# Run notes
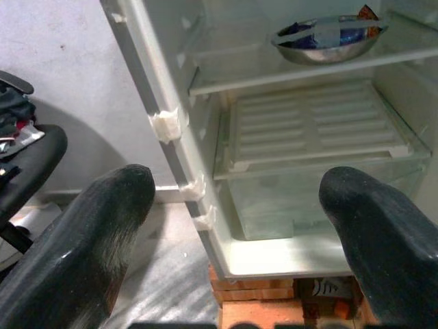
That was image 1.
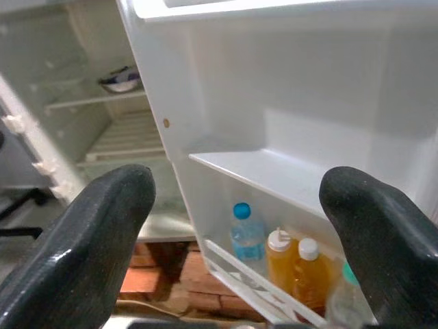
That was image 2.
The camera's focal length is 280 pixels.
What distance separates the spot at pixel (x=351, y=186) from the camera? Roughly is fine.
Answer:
84 millimeters
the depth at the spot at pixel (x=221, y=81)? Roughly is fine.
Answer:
405 millimeters
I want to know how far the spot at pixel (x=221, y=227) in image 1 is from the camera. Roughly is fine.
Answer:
571 millimeters
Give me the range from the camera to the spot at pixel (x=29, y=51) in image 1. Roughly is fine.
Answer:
824 millimeters
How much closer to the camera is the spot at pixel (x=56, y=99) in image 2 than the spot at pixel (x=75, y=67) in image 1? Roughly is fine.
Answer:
119 millimeters
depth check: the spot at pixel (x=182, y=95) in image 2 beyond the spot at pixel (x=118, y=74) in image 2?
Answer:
nope
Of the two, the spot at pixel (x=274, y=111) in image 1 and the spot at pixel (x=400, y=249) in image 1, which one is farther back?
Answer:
the spot at pixel (x=274, y=111) in image 1
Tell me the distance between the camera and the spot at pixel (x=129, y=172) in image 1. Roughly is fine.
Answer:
88 millimeters
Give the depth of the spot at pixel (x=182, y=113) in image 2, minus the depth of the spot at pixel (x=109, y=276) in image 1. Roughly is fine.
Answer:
373 millimeters
